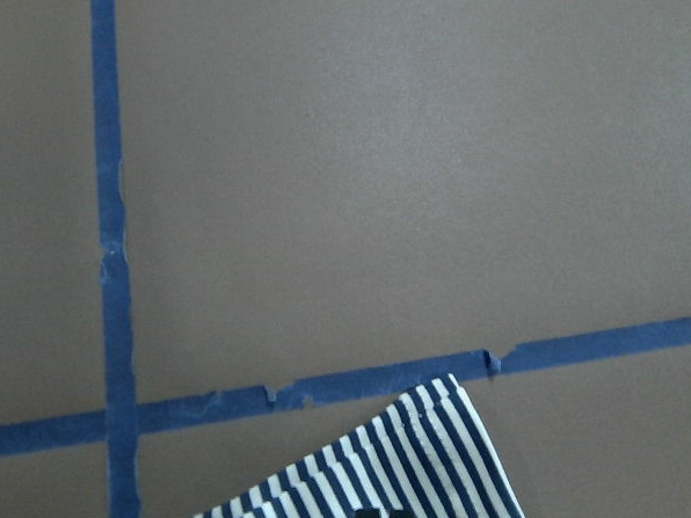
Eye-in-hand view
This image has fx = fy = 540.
Operator: Find the depth of the spot at pixel (349, 311).
Robot: Approx. 19.4 cm
Operator: Camera-to-spot at pixel (68, 155) range?
Robot: Approx. 20.5 cm
Operator: Tell me the distance between the camera and the spot at pixel (167, 252).
Robot: Approx. 19.6 cm
